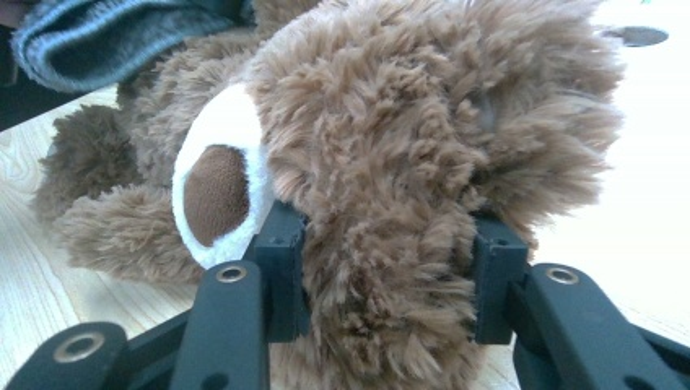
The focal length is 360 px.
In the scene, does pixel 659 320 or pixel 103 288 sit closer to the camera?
pixel 659 320

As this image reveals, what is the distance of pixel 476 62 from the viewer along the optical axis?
77 millimetres

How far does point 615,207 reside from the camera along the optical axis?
0.170 metres

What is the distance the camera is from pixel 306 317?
0.084 m

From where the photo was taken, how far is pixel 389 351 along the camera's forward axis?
81mm

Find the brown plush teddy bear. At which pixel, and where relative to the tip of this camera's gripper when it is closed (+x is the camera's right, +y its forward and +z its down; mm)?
[391,163], offset (2, -32, -14)

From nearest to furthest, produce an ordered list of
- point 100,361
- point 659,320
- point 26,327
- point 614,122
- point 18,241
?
point 100,361, point 614,122, point 659,320, point 26,327, point 18,241

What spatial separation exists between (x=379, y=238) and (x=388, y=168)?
0.016 meters

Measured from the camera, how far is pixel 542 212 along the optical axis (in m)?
0.081

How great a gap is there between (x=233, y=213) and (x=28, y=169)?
0.368m

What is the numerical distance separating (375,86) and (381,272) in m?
0.042

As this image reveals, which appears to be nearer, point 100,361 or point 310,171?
point 100,361

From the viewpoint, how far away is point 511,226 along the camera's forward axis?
0.270ft

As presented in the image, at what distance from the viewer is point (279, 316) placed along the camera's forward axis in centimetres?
7.6

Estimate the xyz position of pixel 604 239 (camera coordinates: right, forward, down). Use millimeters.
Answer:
(117, 158, 20)

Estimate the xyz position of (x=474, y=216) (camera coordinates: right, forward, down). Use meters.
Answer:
(0.030, 0.082, 0.005)

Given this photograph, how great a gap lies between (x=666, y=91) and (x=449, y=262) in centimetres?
25.6

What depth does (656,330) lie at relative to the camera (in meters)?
0.126
